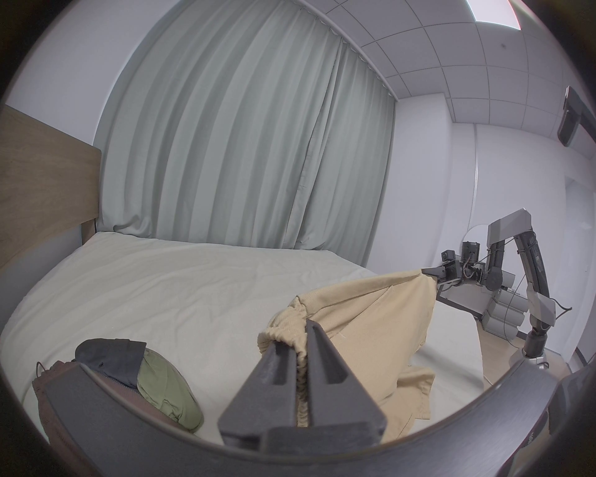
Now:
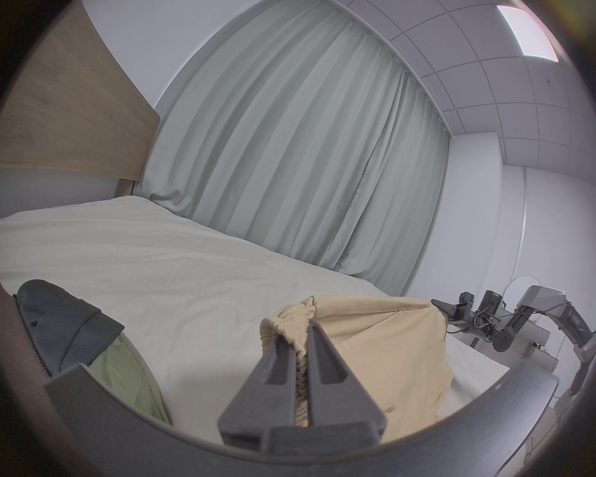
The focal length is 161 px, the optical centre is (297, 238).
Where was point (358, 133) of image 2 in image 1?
[296, 117]
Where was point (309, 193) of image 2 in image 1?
[256, 185]
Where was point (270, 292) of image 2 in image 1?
[233, 288]
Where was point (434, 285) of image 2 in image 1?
[393, 243]
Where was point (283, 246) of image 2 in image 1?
[243, 239]
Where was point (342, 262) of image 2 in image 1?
[301, 240]
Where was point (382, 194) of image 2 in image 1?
[328, 170]
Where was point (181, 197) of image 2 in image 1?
[140, 220]
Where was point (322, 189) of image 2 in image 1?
[268, 179]
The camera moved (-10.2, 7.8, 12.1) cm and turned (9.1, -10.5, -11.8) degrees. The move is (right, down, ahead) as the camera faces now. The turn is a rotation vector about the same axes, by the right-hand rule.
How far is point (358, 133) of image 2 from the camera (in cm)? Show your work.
In image 1: (296, 117)
Lens distortion: too large to triangulate
Depth ≈ 111.2 cm
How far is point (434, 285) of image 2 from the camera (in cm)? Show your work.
In image 1: (393, 243)
Lens distortion: too large to triangulate
Depth ≈ 149.5 cm
